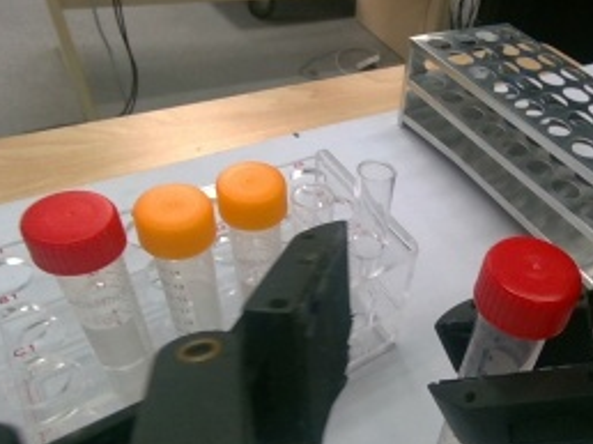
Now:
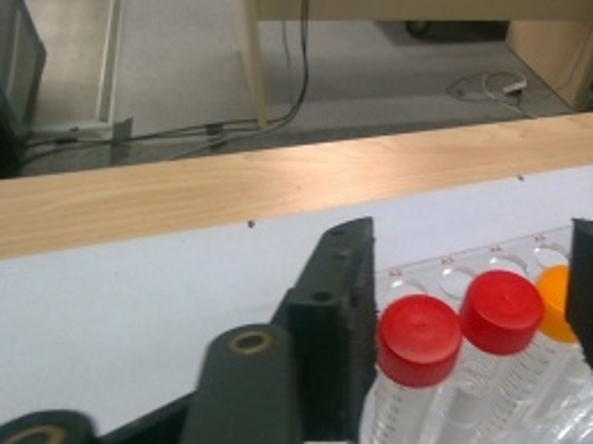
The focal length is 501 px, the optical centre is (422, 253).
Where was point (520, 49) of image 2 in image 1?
[371, 24]
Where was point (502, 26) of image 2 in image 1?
[350, 1]
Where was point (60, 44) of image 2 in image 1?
out of view
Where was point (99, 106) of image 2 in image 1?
out of view
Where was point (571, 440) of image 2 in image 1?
hidden
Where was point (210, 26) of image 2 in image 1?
[16, 21]
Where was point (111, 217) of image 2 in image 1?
out of view
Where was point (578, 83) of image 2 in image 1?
hidden
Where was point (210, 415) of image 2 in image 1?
on the gripper
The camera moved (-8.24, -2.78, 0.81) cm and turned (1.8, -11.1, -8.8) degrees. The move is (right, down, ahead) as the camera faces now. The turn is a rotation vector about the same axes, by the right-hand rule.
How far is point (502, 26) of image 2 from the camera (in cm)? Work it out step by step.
In image 1: (350, 1)
Lens distortion: small
Without the rotation = (350, 1) rotated by (-1.8, 11.1, 8.8) degrees = (485, 20)
Disparity in x = 485 - 502 = -17 px
Pixels from centre = 485 - 422 = 63 px
Depth = (focal length * move right - pixels from centre * move ahead) / disparity = (501 * (-8.24) - 63 * 0.81) / (-17) = (-4128.24 - 51.03) / (-17) = -4179.27 / (-17) = 245.8 cm
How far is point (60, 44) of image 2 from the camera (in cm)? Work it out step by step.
In image 1: out of view, so can't triangulate
Depth ~ 178.8 cm
